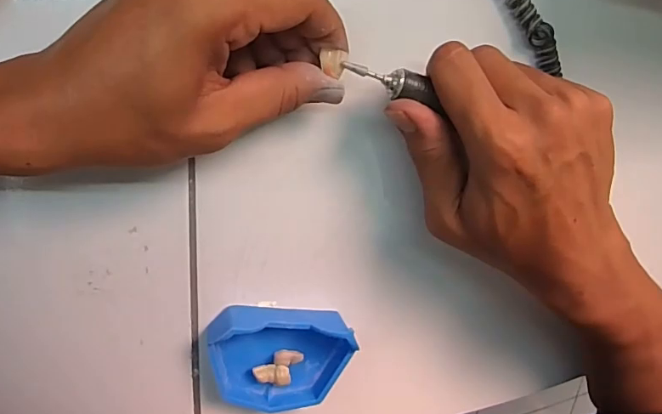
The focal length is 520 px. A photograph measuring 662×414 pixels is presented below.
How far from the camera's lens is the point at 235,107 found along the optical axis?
20.6cm

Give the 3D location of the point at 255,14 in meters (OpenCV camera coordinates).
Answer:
(-0.027, -0.069, 0.179)

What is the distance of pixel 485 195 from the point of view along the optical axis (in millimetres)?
233

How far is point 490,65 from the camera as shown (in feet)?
0.797

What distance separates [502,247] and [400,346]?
0.108 meters

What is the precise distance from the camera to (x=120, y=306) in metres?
0.268

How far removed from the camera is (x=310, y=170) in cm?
27.3

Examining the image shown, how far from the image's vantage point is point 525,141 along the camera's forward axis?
0.711 feet

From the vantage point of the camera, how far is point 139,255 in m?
0.264

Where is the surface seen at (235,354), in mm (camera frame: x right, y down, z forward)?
(-51, 86, 289)

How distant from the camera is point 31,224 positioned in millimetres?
240

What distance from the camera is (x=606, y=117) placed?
0.779ft

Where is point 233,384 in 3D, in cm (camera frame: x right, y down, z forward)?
(-5.2, 10.7, 29.4)
